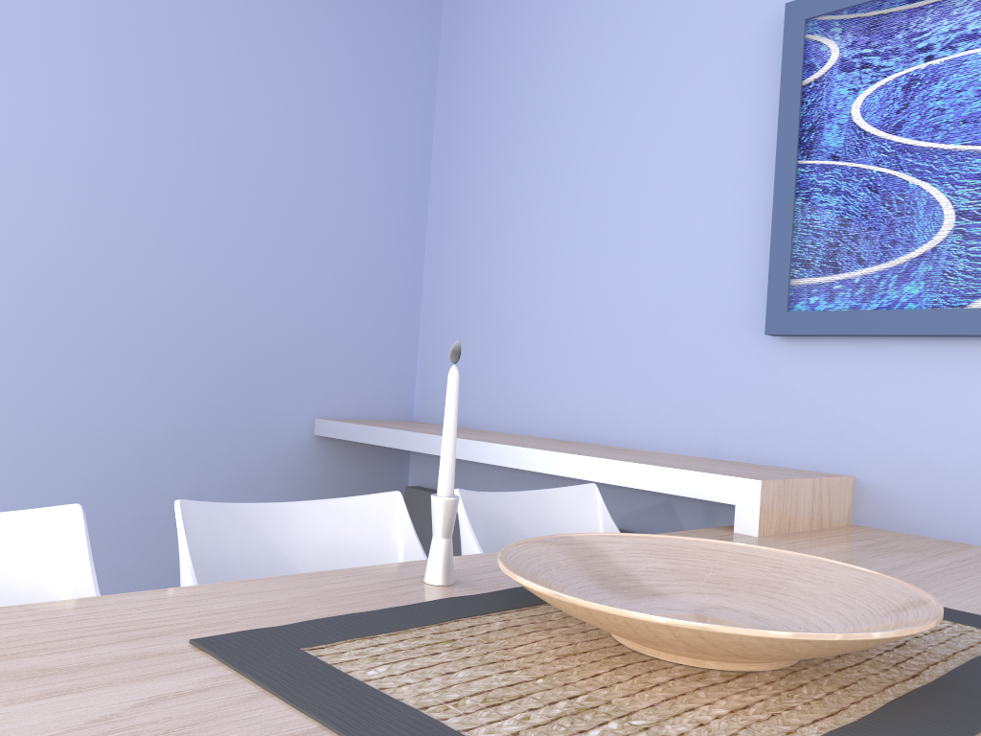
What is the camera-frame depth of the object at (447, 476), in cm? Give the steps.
Edges: (453, 345), (439, 585)
Physical size parallel to the image plane: about 34.3 cm
Size in pixels = sqrt((453 - 439)^2 + (585 - 345)^2) = 240 px
Focal length: about 850 px
Depth = focal length * physical size / size in pixels = 850 * 34.3 / 240 = 121.5 cm
